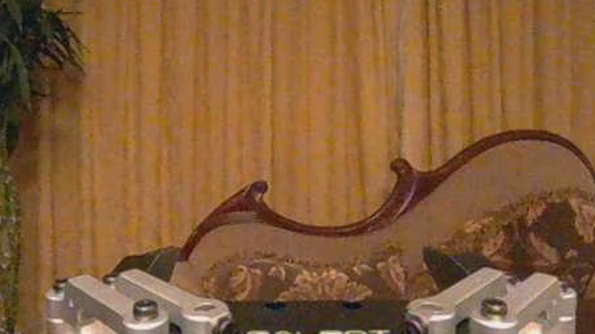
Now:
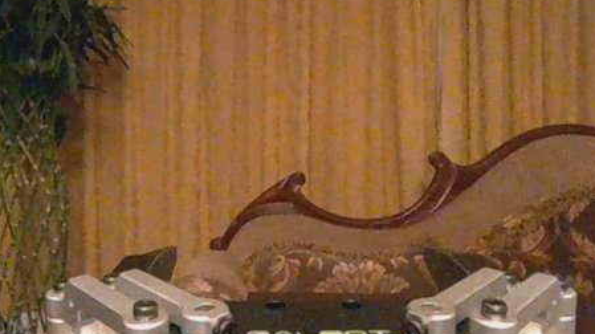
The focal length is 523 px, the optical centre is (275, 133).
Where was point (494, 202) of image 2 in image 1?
[456, 208]
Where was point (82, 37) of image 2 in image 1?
[35, 42]
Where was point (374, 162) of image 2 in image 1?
[337, 169]
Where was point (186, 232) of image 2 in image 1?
[146, 243]
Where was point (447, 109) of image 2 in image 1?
[408, 116]
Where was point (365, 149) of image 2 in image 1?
[328, 156]
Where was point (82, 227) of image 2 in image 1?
[37, 240]
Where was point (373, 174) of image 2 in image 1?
[336, 181]
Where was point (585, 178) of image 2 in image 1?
[542, 183]
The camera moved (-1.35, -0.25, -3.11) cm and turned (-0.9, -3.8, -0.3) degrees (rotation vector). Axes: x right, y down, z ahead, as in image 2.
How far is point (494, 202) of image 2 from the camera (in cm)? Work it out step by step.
Match in image 1: (456, 208)
Lens distortion: small
With the camera's turn undone = (456, 208) rotated by (0.9, 3.8, 0.3) degrees = (495, 203)
Parallax in x = 495 - 494 = 1 px, too small to triangulate
Estimated depth ~ 196.3 cm
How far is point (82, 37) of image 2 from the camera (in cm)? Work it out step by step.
Match in image 1: (35, 42)
Lens distortion: small
With the camera's turn undone = (35, 42) rotated by (0.9, 3.8, 0.3) degrees = (76, 35)
Parallax in x = 76 - 82 = -6 px, too small to triangulate
Estimated depth ~ 208.9 cm
